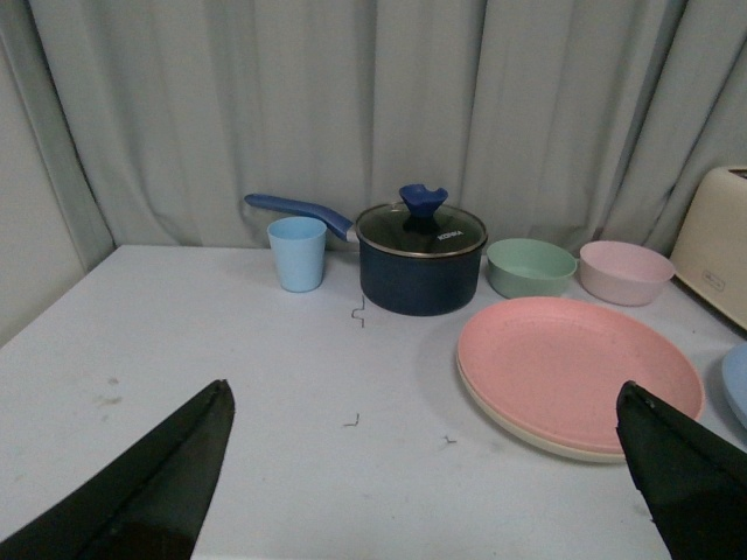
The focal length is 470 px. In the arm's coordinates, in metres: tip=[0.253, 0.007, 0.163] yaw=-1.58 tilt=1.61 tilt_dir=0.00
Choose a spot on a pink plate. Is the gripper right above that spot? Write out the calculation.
Pink plate: at (545, 362)
Going straight down, the gripper lands: below the image
Offset right in the image ≈ 0.183 m
Offset up in the image ≈ 0.323 m
Image right, in the arm's axes = (cos(yaw), sin(yaw)) = (cos(-1.58), sin(-1.58)) = (-0.009, -1.000)
Image up, in the arm's axes = (-sin(yaw), cos(yaw)) = (1.000, -0.009)
Move = offset right × image right + offset up × image up = 0.183 × (-0.009, -1.000) + 0.323 × (1.000, -0.009) = (0.321, -0.186) m
New position = tip + move = (0.253, 0.007) + (0.321, -0.186) = (0.574, -0.179) m
Length of the move = √(0.321² + (-0.186)²) = 0.371 m
Lined up (within 0.02 m)? 0.371 ≥ 0.02, so no
